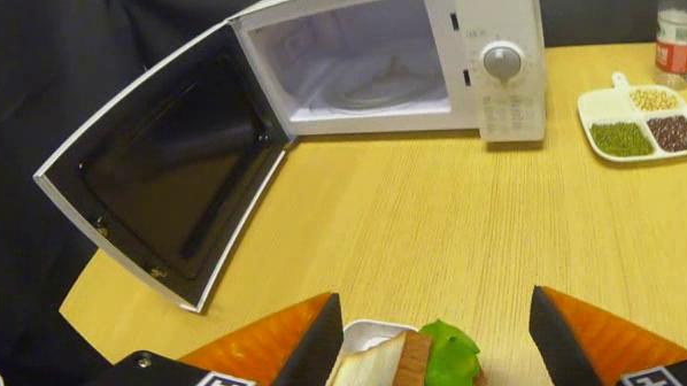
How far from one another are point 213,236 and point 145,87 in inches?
7.84

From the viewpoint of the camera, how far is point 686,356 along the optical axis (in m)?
0.064

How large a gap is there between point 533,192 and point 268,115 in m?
0.370

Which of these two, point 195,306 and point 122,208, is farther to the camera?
point 195,306

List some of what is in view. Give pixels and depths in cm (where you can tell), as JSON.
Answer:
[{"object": "microwave", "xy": [429, 53]}, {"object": "table", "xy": [669, 240], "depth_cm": 24.1}]

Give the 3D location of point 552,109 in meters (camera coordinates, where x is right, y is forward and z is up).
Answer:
(0.290, 0.443, 0.129)

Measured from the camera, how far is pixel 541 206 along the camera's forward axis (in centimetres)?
33.8

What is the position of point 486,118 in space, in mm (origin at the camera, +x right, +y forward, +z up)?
(165, 395, 97)

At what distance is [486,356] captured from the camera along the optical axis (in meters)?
0.254

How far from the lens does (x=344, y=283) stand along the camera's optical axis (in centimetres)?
36.0

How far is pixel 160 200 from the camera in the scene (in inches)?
13.79

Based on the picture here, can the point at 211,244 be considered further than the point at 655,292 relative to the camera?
Yes

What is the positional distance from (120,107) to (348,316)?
30.5 centimetres

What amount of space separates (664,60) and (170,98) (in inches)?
25.48

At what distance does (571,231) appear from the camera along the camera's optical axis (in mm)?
303

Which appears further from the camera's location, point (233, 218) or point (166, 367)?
point (233, 218)

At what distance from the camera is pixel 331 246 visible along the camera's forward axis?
40.1cm

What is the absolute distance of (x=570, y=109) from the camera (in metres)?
0.429
